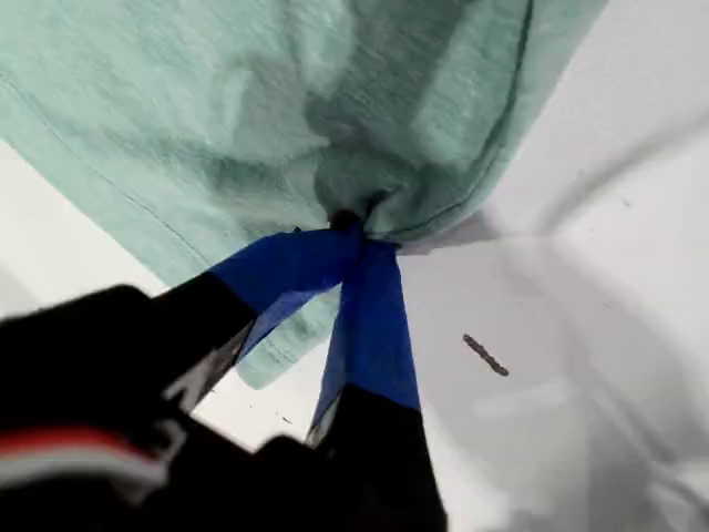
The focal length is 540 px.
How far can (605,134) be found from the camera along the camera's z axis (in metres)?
0.120

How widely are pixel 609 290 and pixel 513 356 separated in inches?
1.42

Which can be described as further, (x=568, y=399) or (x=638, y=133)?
(x=568, y=399)

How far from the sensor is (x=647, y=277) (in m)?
0.131

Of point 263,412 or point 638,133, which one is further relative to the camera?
point 263,412

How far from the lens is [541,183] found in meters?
0.131

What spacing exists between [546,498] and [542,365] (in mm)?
63

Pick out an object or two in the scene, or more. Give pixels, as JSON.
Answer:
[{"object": "t-shirt", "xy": [276, 101]}]

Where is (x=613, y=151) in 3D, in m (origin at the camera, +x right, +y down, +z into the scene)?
(0.058, -0.025, 0.121)

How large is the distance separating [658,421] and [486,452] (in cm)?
5.8

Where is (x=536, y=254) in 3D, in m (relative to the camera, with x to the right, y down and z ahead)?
(0.048, -0.003, 0.141)

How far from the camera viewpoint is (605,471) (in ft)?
0.567

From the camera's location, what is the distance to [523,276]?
14.6 centimetres

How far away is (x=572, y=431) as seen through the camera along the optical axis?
16.9 cm

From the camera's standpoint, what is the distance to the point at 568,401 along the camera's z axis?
16.3 cm

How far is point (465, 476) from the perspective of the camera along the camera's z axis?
20.2 cm

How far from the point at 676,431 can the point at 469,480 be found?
7.6cm

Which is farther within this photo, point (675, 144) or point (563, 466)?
point (563, 466)
